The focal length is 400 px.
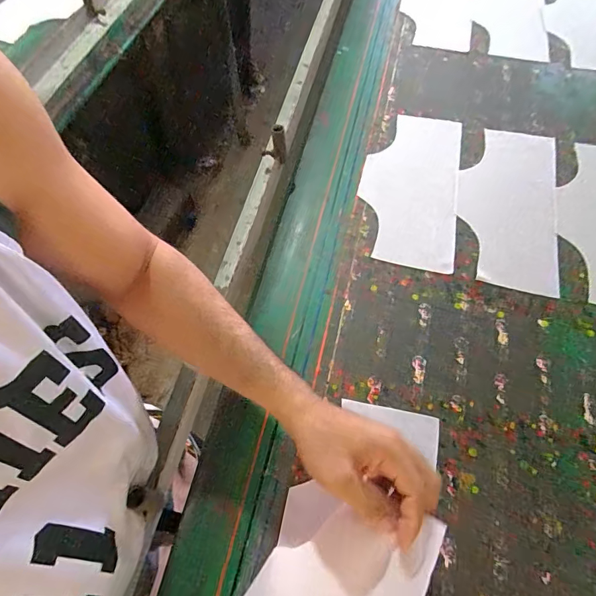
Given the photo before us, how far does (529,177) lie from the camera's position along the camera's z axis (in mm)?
631

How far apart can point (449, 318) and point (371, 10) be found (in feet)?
2.423

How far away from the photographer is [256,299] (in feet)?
1.785

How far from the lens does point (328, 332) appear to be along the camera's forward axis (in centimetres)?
51.8

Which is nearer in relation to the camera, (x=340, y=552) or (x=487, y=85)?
(x=340, y=552)

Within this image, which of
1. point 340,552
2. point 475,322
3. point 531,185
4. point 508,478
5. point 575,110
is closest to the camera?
point 340,552

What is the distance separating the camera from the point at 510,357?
0.506 metres

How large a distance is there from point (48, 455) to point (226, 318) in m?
0.186

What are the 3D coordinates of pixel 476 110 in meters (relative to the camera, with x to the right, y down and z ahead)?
(0.326, -0.341, 0.723)

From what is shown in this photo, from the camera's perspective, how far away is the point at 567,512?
427mm

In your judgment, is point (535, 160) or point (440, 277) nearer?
point (440, 277)

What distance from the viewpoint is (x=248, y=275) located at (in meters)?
0.562

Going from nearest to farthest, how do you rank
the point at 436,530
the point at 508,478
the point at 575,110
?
1. the point at 436,530
2. the point at 508,478
3. the point at 575,110

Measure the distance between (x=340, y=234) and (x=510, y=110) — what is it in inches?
16.79

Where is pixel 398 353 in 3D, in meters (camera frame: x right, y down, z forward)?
(0.129, 0.071, 0.507)

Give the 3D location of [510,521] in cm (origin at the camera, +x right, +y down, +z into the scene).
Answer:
(22.7, 23.9, 42.3)

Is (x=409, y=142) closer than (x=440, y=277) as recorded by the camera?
No

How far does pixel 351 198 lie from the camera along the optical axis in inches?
24.28

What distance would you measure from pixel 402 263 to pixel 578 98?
528 mm

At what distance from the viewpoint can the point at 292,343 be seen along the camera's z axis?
1.684 feet

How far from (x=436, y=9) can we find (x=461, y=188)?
60.9 cm

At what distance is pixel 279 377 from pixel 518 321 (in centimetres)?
34.8

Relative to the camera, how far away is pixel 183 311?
383mm
